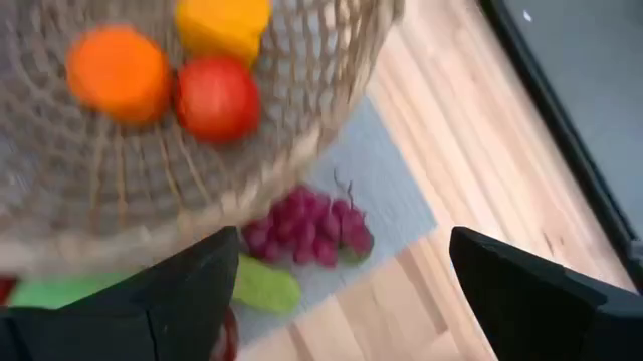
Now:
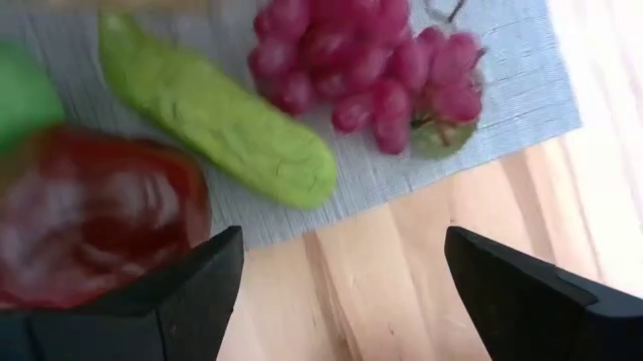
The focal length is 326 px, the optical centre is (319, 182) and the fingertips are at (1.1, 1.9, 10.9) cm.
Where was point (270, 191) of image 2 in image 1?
[267, 309]
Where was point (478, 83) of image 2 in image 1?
[367, 229]
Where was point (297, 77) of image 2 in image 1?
[272, 244]
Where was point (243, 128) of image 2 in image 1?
[250, 280]
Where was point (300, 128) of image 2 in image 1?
[278, 274]
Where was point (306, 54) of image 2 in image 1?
[276, 233]
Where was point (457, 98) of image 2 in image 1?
[358, 238]
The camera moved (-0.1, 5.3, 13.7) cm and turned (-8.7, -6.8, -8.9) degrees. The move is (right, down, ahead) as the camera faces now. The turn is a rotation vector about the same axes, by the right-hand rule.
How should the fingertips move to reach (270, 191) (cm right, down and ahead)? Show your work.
In image 1: (267, 309)
Lens distortion: small
Corrected for the turn = (267, 309) rotated by (8.7, 6.8, 8.9) degrees = (293, 248)
Shift in y = 248 - 191 = 57 px
Pixels from centre = 248 - 182 = 66 px
Depth = (focal length * move down - pixels from centre * move ahead) / shift = (326 * 5.3 - 66 * 13.7) / 57 = (1727.8 - 904.2) / 57 = 823.6 / 57 = 14.4 cm
Right of the camera = (x - centre x) * depth / focal length = (270 - 319) * 14.4 / 326 = -2.2 cm
Down from the camera = (y - centre y) * depth / focal length = (191 - 182) * 14.4 / 326 = 0.4 cm
From the fingertips = (right, down, depth) - fingertips = (-2.2, 0.4, 14.4) - (1.1, 1.9, 10.9) = (-3.3, -1.5, 3.5) cm
Between the fingers? no
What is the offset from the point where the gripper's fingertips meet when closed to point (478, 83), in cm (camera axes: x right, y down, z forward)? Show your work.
In image 1: (367, 229)
Lens distortion: small
Corrected for the turn = (367, 229) rotated by (8.7, 6.8, 8.9) degrees = (402, 190)
Shift in y = 190 - 83 = 107 px
Pixels from centre = 190 - 182 = 8 px
Depth = (focal length * move down - pixels from centre * move ahead) / shift = (326 * 5.3 - 8 * 13.7) / 107 = (1727.8 - 109.6) / 107 = 1618.2 / 107 = 15.1 cm
Right of the camera = (x - centre x) * depth / focal length = (478 - 319) * 15.1 / 326 = 7.4 cm
Down from the camera = (y - centre y) * depth / focal length = (83 - 182) * 15.1 / 326 = -4.6 cm
From the fingertips = (right, down, depth) - fingertips = (7.4, -4.6, 15.1) - (1.1, 1.9, 10.9) = (6.3, -6.5, 4.2) cm
Between the fingers? no
